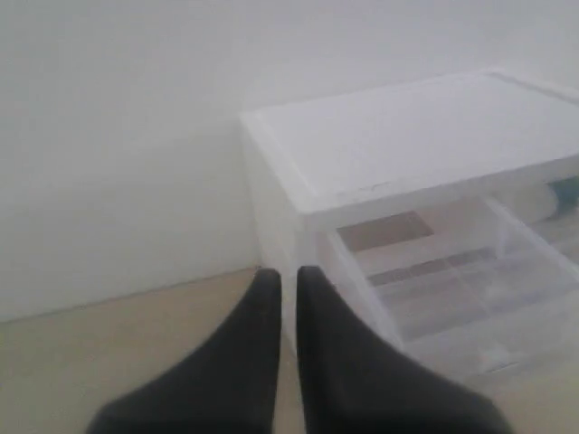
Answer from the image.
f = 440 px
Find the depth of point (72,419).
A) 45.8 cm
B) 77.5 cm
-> A
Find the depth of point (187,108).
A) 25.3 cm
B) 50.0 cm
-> B
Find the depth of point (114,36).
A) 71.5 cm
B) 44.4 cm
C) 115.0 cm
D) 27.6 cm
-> B
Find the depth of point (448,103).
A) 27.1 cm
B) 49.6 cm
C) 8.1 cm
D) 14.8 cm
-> B
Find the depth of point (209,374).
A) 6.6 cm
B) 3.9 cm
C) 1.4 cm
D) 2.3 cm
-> A
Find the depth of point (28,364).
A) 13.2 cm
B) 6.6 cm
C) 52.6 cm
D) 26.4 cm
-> C
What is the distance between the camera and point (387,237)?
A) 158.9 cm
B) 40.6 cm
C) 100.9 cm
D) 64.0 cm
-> B
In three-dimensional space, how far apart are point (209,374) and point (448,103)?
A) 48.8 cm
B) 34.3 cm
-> A
